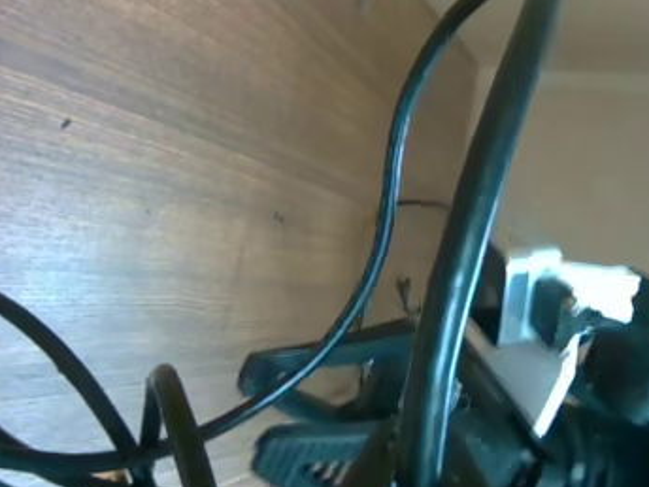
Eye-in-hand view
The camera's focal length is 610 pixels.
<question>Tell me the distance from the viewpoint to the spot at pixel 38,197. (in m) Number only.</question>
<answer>0.353</answer>
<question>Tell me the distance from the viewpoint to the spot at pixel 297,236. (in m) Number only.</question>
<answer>0.562</answer>
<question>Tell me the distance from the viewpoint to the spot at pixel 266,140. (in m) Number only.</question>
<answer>0.507</answer>
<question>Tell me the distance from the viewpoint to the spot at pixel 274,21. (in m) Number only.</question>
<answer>0.492</answer>
